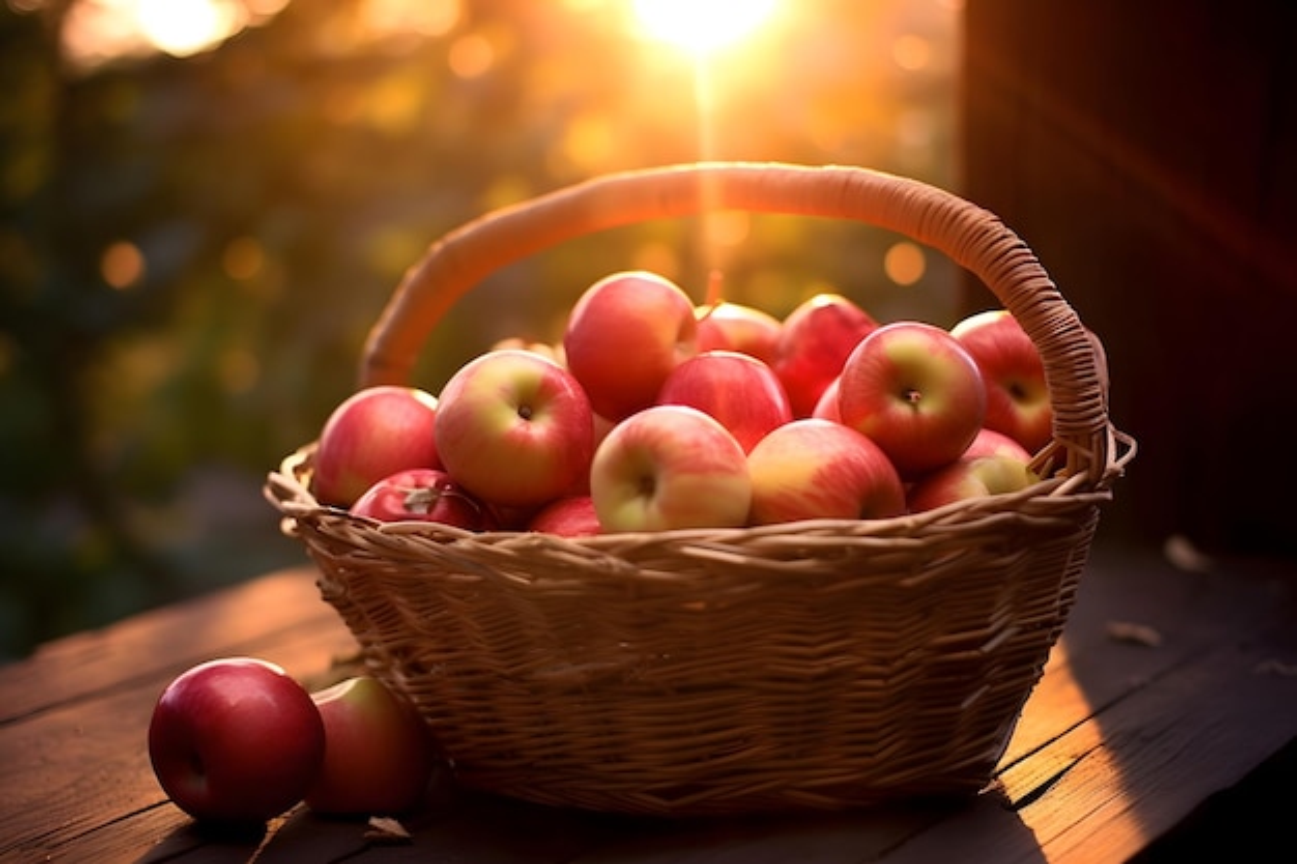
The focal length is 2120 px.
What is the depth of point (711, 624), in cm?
82.8
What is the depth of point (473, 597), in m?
0.85
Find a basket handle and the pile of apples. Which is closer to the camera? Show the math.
Basket handle: at (790, 199), depth ~ 100.4 cm
Pile of apples: at (697, 421), depth ~ 86.6 cm
Depths: 86.6 < 100.4
Closer: pile of apples
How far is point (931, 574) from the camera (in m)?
0.83
